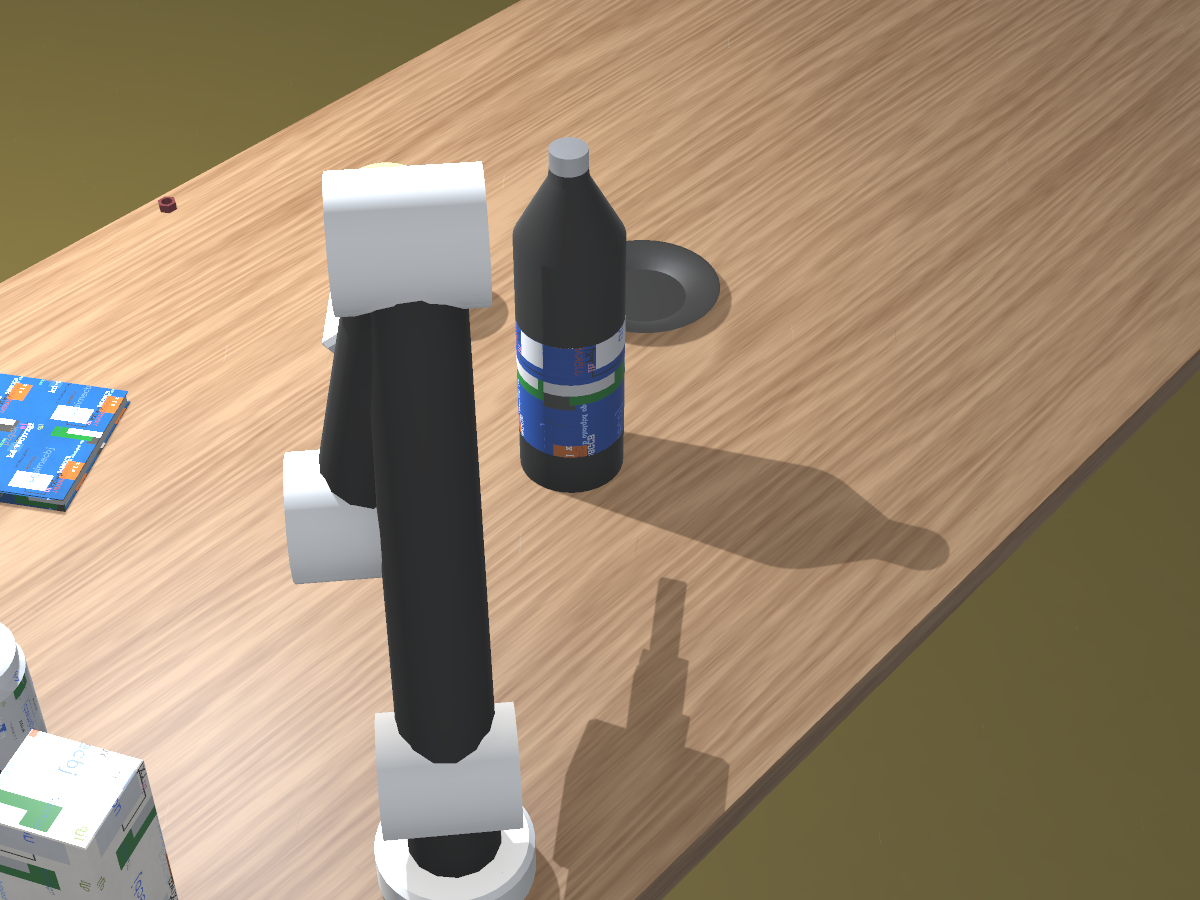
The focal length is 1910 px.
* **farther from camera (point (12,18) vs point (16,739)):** Point (12,18).
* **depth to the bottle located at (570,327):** 1.48 m.
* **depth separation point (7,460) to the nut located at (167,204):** 0.28 m.
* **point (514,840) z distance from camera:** 1.29 m.
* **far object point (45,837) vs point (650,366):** Point (650,366).
